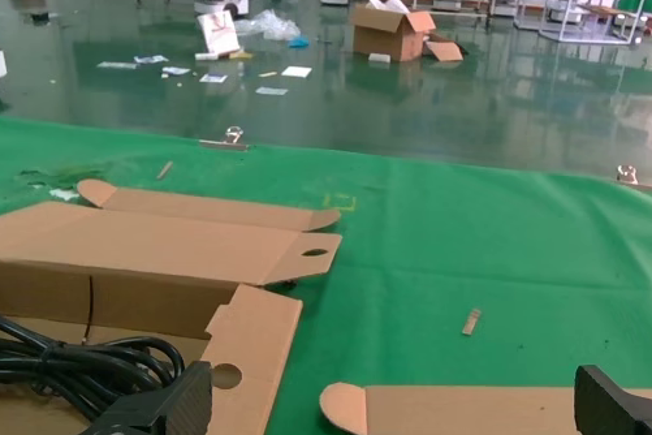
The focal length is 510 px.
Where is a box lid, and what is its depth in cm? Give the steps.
Pixel: (119, 199)
Edges: (79, 191), (332, 223)
Apparent size = √((332 − 79)² + (223 − 191)²) = 255 px
Physical size ≈ 29.9 cm
Distance = focal length × physical size ÷ apparent size = 510 × 29.9 ÷ 255 = 59.8 cm
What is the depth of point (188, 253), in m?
0.453
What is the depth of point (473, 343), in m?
0.426
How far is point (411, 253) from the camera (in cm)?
54.1
